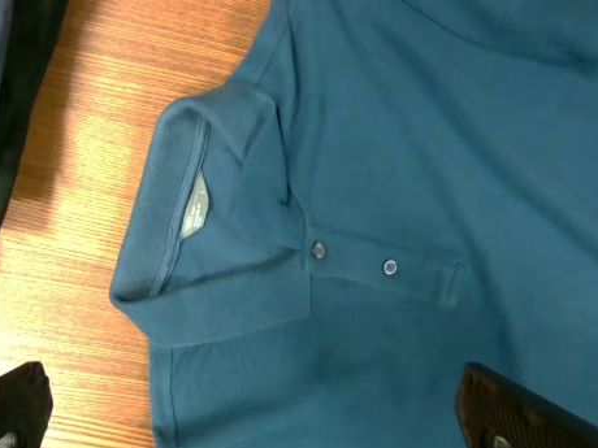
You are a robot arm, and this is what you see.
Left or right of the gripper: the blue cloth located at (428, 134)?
right
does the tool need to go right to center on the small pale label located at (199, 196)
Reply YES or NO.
NO
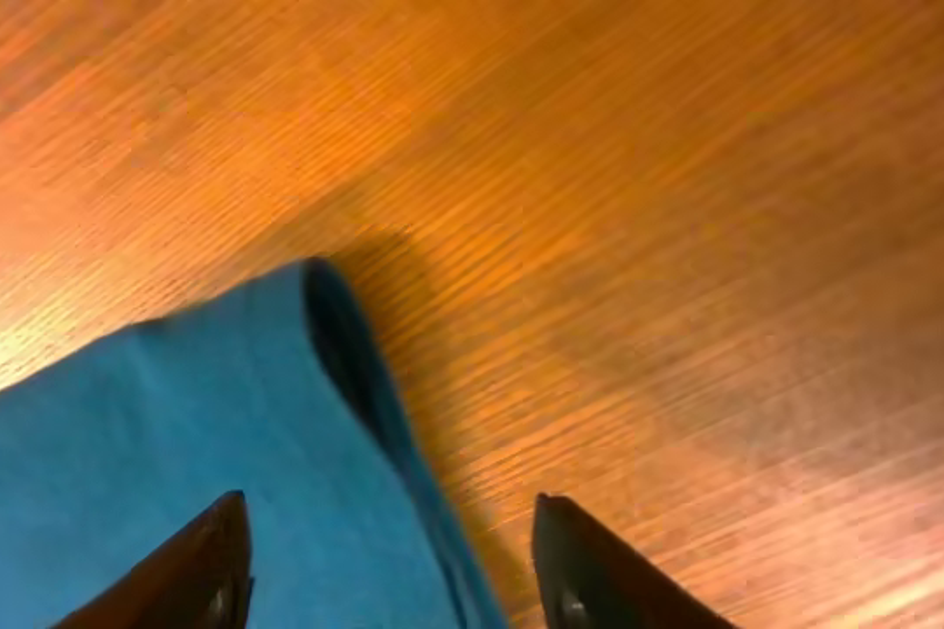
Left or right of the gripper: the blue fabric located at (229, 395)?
left
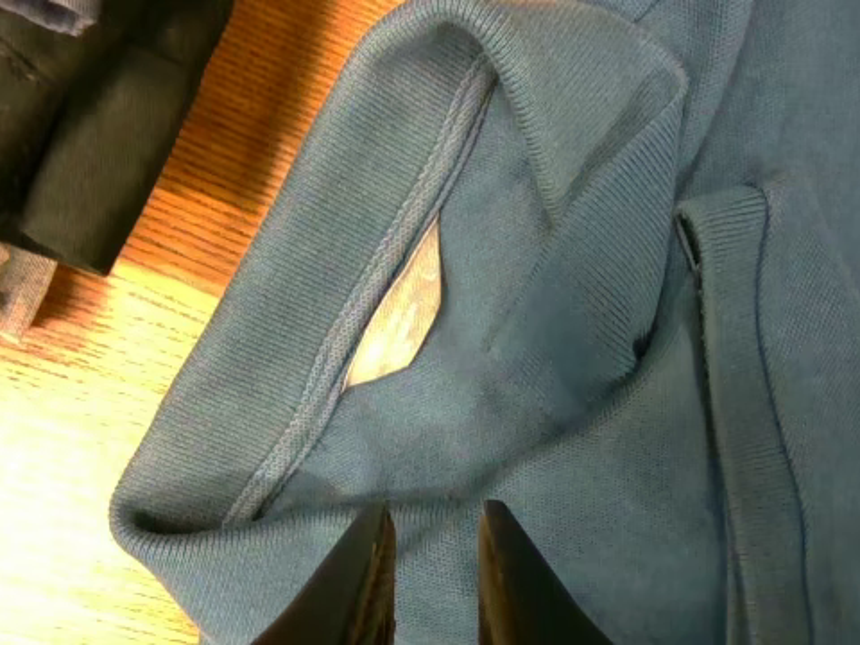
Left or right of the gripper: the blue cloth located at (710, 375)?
right
